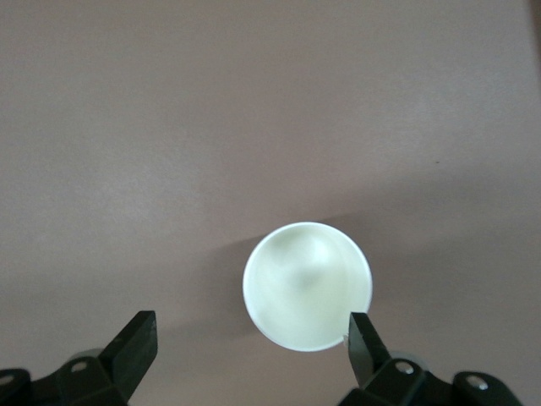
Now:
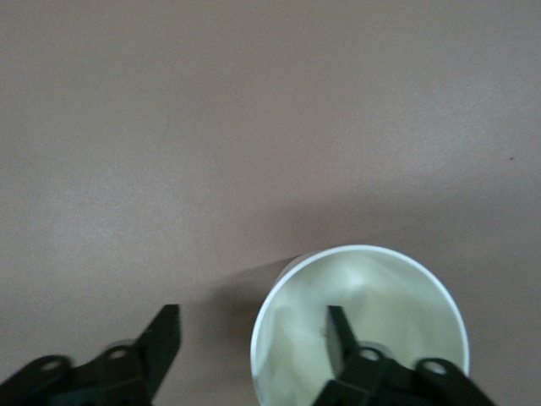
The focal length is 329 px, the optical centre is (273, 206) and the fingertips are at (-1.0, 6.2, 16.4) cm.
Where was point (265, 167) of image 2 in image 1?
[258, 167]
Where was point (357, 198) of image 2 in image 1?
[323, 189]
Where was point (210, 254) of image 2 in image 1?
[217, 228]
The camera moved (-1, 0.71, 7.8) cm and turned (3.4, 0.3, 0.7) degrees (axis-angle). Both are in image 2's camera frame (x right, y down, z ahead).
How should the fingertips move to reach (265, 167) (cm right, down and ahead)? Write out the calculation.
Same point in image 1: (258, 167)
Lens distortion: small
With the camera's turn undone = (258, 167) rotated by (-3.4, -0.3, -0.7) degrees = (256, 187)
Shift in y = 187 - 167 = 20 px
Pixels from centre = 187 - 206 = -19 px
Depth = (focal length · move down - pixels from centre · move ahead) / shift = (329 · 0.71 - (-19) · 7.8) / 20 = (233.59 - (-148.2)) / 20 = 381.79 / 20 = 19.1 cm
Right of the camera = (x - centre x) · depth / focal length = (265 - 273) · 19.1 / 329 = -0.5 cm
Down from the camera = (y - centre y) · depth / focal length = (167 - 206) · 19.1 / 329 = -2.3 cm
From the fingertips = (right, down, depth) - fingertips = (-0.5, -2.3, 19.1) - (-1.0, 6.2, 16.4) = (0.5, -8.5, 2.7) cm
Would closing now pinch that exact spot? no
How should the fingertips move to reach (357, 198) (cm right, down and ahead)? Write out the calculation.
Same point in image 1: (323, 189)
Lens distortion: small
With the camera's turn undone = (323, 189) rotated by (-3.4, -0.3, -0.7) degrees = (321, 208)
Shift in x = 321 - 357 = -36 px
Pixels from centre = 321 - 273 = 48 px
Depth = (focal length · move right - pixels from centre · move ahead) / shift = (329 · (-1) - 48 · 7.8) / (-36) = (-329 - 374.4) / (-36) = -703.4 / (-36) = 19.5 cm
Right of the camera = (x - centre x) · depth / focal length = (357 - 273) · 19.5 / 329 = 5.0 cm
Down from the camera = (y - centre y) · depth / focal length = (198 - 206) · 19.5 / 329 = -0.5 cm
From the fingertips = (right, down, depth) - fingertips = (5.0, -0.5, 19.5) - (-1.0, 6.2, 16.4) = (6.0, -6.7, 3.1) cm
Would closing now pinch that exact spot? no
